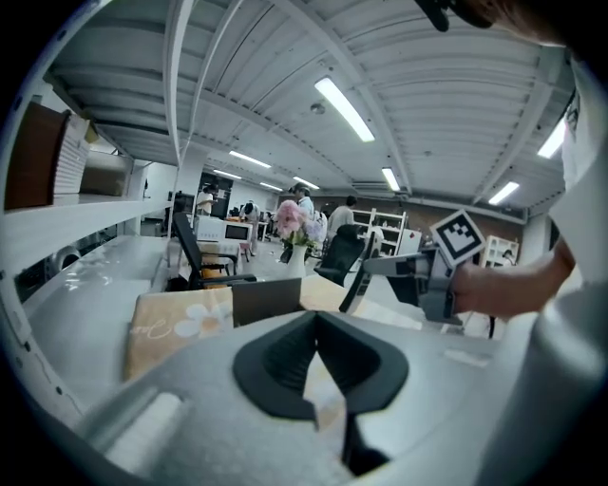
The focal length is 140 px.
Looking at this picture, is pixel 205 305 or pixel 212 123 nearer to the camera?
pixel 205 305

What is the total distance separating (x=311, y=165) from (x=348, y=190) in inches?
64.03

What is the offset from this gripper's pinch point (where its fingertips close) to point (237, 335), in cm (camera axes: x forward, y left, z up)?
(-4.9, 4.5, 0.5)

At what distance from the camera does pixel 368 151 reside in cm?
273.0

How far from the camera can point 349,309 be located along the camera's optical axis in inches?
9.62

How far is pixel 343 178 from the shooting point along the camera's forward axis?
4193 mm

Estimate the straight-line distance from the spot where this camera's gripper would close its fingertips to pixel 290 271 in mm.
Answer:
459

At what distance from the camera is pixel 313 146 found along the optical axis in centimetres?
304.8

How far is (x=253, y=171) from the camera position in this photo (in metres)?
4.729

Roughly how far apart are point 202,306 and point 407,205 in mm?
5229

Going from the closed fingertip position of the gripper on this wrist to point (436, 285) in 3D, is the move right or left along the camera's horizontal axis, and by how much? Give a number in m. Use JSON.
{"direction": "right", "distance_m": 0.163}

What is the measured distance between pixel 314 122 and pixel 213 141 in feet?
9.845

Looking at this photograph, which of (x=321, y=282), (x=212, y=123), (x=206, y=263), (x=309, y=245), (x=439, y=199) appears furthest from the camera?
(x=439, y=199)

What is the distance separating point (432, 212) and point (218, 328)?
533.1cm

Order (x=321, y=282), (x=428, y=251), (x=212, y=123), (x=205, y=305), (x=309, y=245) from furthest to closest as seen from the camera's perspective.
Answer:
(x=212, y=123)
(x=321, y=282)
(x=309, y=245)
(x=205, y=305)
(x=428, y=251)

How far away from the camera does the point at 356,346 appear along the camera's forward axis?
6.1 cm

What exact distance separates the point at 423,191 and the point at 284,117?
14.256ft

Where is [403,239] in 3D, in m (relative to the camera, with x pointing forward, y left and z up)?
(3.808, -2.733, 0.054)

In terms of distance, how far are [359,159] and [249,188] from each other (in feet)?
12.389

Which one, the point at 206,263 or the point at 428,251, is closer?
the point at 428,251

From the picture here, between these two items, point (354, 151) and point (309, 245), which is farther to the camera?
point (354, 151)

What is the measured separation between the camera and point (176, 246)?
101.18 inches

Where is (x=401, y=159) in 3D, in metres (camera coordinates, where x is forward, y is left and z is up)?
(2.341, -1.799, 1.621)

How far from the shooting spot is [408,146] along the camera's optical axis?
211.3 cm

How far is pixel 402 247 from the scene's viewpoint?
3809 millimetres

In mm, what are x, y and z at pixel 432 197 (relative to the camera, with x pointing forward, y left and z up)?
(3497, -3722, 1333)

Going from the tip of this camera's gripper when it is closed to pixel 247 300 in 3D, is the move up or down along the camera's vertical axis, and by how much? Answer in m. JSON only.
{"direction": "down", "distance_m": 0.060}
